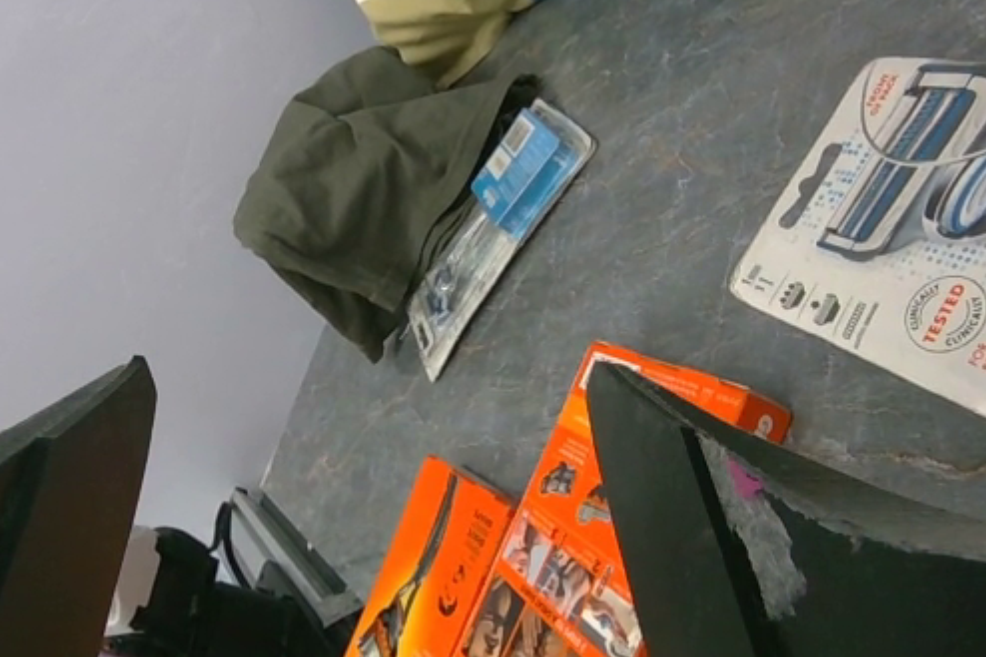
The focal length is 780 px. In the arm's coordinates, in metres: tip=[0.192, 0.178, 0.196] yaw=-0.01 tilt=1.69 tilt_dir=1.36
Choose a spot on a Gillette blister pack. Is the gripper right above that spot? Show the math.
Gillette blister pack: at (887, 250)
Spot straight below the gripper: (969, 639)
Offset right in the image ≈ 0.055 m, ignoring height (the point only appears left of the landing spot because of the viewpoint)
Offset up in the image ≈ 0.098 m
Image right, in the arm's axes = (cos(yaw), sin(yaw)) = (cos(-0.01), sin(-0.01)) = (1.000, -0.010)
Image up, in the arm's axes = (-sin(yaw), cos(yaw)) = (0.010, 1.000)
Move = offset right * image right + offset up * image up = 0.055 * (1.000, -0.010) + 0.098 * (0.010, 1.000) = (0.056, 0.097) m
Target = tip + move = (0.192, 0.178) + (0.056, 0.097) = (0.248, 0.275) m
Distance to move = sqrt(0.056^2 + 0.097^2) = 0.112 m
Lined up (within 0.02 m)? 0.112 >= 0.02, so no
